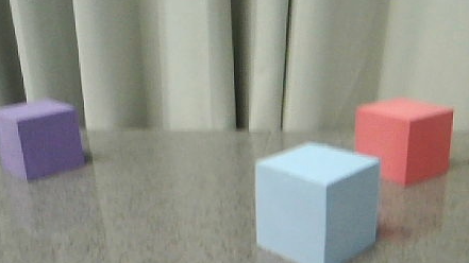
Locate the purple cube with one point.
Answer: 39,138
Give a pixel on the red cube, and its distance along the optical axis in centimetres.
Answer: 403,138, 45.4 cm
